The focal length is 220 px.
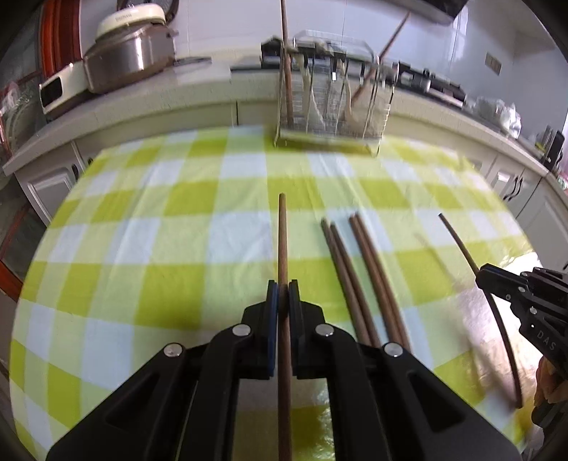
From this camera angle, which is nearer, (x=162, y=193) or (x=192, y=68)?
(x=162, y=193)

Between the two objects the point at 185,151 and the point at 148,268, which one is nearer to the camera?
the point at 148,268

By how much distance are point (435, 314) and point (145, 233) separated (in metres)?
0.282

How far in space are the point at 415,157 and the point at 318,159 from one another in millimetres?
195

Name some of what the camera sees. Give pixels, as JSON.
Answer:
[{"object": "brown wooden chopstick", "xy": [283, 248]}]

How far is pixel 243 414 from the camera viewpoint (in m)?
0.102

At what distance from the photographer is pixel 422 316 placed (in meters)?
0.150

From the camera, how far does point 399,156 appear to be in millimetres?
329

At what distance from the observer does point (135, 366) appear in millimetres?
111

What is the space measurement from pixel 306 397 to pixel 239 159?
0.272m

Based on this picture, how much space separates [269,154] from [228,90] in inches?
5.06

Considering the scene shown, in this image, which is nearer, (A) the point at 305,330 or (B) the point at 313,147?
(A) the point at 305,330

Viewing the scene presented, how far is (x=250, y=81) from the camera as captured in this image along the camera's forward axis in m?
0.278

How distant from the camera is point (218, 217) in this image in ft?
0.688

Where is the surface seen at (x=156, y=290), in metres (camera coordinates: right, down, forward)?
(-0.103, 0.049, 0.154)

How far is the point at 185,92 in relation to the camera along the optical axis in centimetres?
27.3

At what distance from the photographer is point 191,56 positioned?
0.617m

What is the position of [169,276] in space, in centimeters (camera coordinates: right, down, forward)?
(-9.5, 3.8, 16.4)
